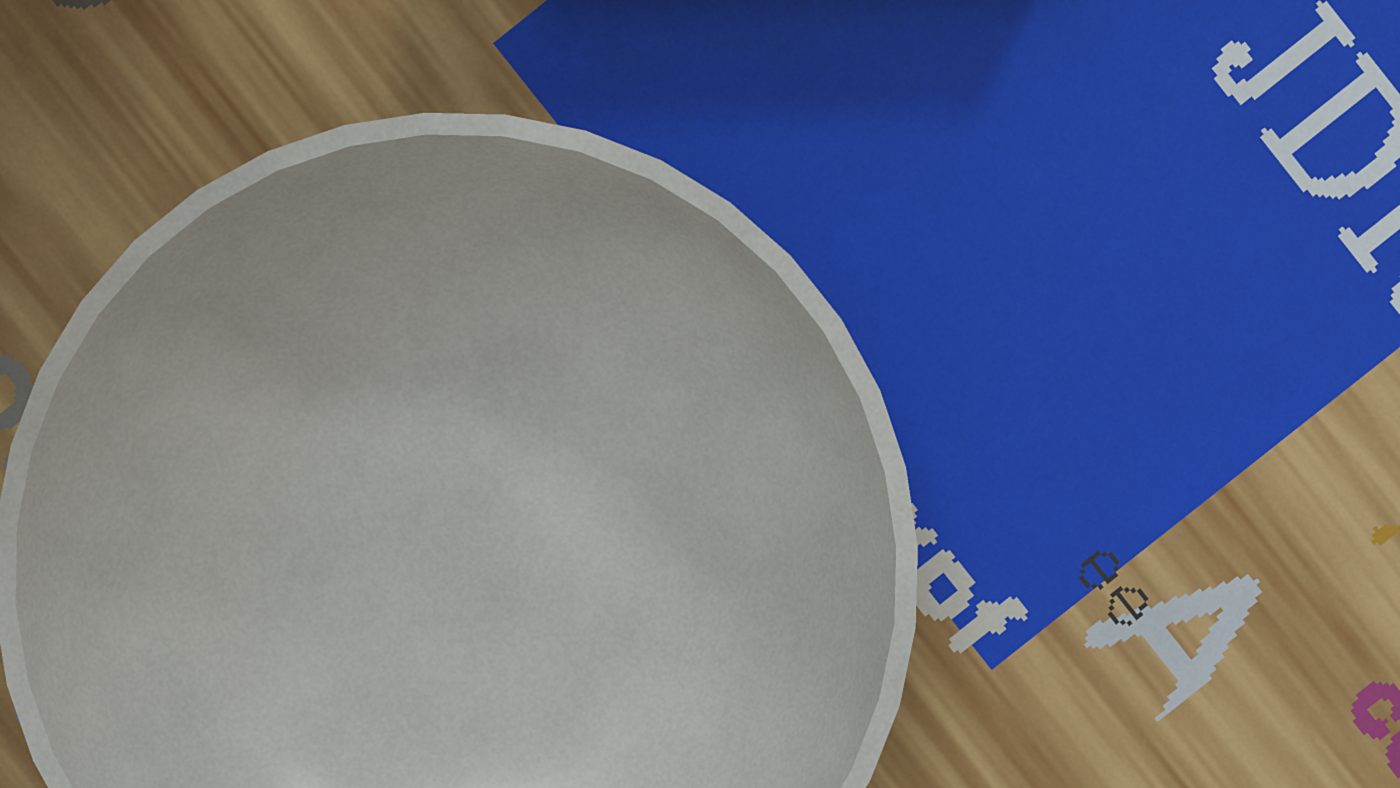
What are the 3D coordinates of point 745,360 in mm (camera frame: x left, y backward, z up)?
(-7, -377, 5)

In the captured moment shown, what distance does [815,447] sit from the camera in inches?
14.69

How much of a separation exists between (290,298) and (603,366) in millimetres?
48

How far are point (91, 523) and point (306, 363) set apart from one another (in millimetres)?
40

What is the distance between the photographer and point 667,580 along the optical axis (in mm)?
388

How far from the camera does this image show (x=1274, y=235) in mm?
391

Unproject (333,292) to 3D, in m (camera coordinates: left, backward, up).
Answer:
(0.055, -0.381, 0.015)

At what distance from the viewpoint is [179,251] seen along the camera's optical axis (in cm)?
36.1

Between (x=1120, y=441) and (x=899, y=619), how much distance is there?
0.056 metres

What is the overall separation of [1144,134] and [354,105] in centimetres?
12.0

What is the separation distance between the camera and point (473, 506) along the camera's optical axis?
38.8 centimetres

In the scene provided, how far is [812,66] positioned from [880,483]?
70mm

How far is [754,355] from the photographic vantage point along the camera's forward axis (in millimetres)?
375

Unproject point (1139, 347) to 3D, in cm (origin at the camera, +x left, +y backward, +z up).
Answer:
(-6.7, -39.1, 0.7)

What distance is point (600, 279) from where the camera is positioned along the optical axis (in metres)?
0.380

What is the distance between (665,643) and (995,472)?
57 millimetres

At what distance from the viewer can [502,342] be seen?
0.387 metres

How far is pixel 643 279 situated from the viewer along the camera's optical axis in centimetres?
37.8
